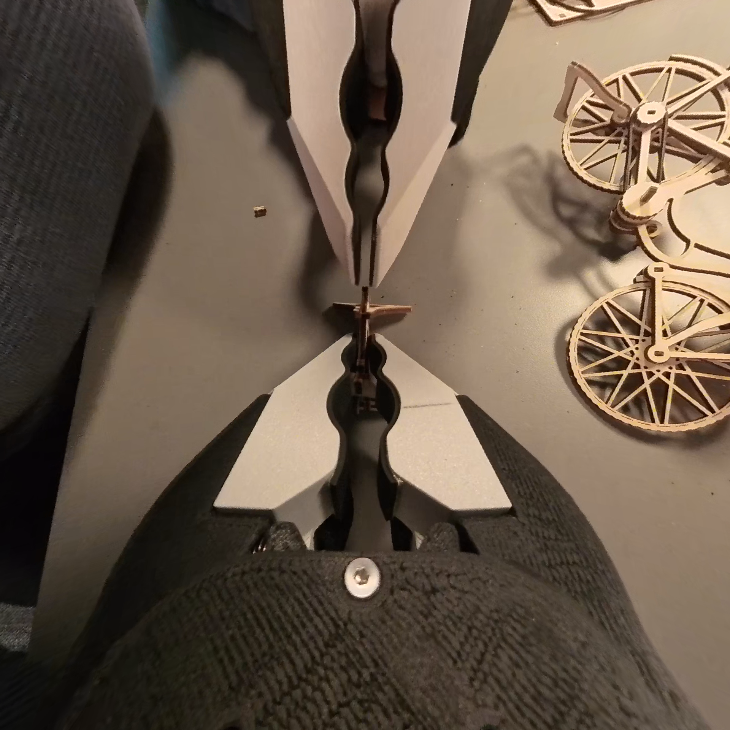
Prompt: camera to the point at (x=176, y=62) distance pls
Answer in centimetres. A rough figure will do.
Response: 22 cm

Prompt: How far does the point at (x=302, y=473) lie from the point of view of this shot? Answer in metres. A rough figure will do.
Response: 0.07 m

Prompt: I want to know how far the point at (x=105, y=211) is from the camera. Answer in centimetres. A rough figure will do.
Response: 15 cm

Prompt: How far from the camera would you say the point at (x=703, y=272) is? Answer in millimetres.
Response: 133 mm

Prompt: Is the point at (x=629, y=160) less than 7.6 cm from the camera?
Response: no

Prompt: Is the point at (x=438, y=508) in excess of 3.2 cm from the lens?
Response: yes

